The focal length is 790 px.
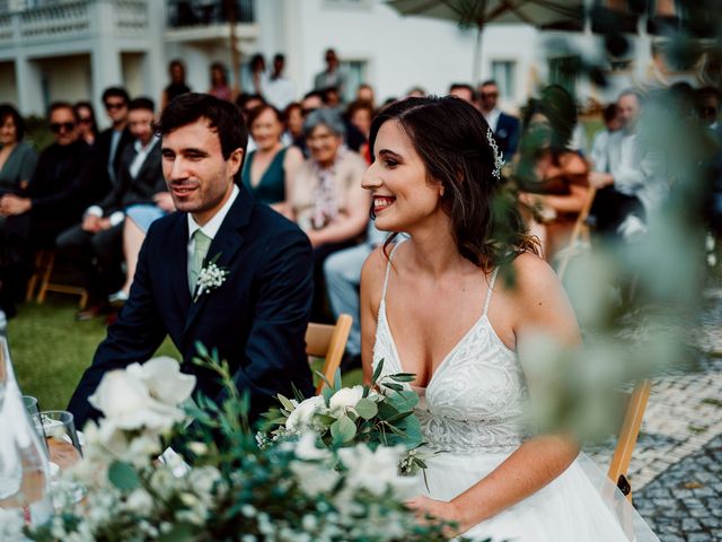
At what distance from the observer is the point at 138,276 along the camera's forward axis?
292cm

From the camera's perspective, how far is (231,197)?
3043mm

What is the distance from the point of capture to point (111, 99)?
791cm

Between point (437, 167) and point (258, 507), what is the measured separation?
135 centimetres

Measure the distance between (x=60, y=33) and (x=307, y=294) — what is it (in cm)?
2311

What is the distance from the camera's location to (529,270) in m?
1.92

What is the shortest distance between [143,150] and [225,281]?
4.49m

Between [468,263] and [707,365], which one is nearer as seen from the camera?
[707,365]

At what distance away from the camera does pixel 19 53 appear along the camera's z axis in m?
24.5

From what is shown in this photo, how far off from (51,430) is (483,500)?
1043 millimetres

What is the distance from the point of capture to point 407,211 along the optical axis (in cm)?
221

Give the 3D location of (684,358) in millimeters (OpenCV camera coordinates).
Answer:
(217, 59, 532)

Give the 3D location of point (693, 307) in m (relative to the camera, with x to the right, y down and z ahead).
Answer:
(0.23, 0.03, 0.55)

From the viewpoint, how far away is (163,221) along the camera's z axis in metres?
3.09

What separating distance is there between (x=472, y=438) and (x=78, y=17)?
2324 cm

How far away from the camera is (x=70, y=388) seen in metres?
5.24

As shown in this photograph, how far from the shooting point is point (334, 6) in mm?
20250

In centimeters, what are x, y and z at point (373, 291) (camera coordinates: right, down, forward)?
(4, 7, 252)

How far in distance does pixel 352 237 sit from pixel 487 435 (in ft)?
13.2

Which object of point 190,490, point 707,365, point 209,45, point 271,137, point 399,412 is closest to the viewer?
point 707,365

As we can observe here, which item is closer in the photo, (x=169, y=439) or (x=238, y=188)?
(x=169, y=439)

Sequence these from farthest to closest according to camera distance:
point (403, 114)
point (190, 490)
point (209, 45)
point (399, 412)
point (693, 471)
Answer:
point (209, 45)
point (693, 471)
point (403, 114)
point (399, 412)
point (190, 490)
